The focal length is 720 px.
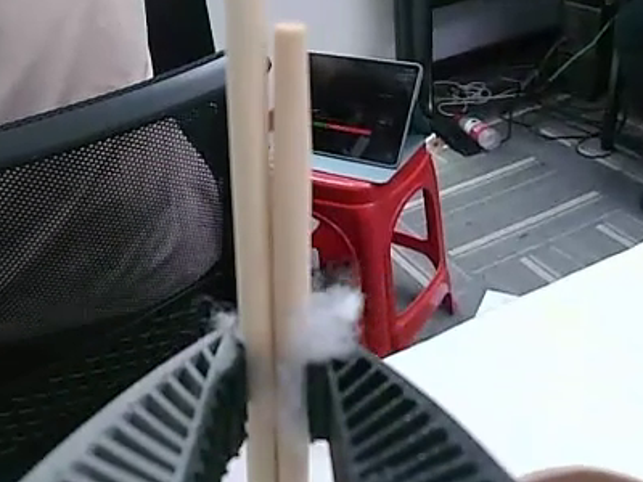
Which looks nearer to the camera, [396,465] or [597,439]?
[396,465]

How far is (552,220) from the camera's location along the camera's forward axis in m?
1.956

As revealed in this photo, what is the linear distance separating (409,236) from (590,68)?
47.38 inches

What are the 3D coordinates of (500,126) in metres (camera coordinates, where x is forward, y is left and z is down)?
(2.420, -0.597, -0.384)

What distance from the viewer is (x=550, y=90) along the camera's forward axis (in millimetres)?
2596

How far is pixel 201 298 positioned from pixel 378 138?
0.694 meters

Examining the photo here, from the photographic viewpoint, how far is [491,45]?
2630 mm

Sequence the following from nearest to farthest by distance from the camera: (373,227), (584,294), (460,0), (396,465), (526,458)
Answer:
1. (396,465)
2. (526,458)
3. (584,294)
4. (373,227)
5. (460,0)

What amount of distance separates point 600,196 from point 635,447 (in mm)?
1728

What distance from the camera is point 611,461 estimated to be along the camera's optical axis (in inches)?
16.31

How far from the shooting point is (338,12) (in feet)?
7.437

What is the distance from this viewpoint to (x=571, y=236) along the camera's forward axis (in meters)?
1.888

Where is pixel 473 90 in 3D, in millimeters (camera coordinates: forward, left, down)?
(2630, -552, -547)

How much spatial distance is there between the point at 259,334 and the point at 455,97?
101.65 inches

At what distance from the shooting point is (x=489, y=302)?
5.632 feet

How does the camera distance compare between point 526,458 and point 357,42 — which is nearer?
point 526,458

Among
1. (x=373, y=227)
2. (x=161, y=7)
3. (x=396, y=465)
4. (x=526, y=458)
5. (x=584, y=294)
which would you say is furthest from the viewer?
(x=161, y=7)

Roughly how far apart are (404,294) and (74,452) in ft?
5.346

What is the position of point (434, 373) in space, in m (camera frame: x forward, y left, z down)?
(0.479, -0.073, 0.086)

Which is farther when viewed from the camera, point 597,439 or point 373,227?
point 373,227

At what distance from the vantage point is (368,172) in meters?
1.304

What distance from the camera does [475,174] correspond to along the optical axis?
2.196m

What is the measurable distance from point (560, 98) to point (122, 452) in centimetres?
264.7
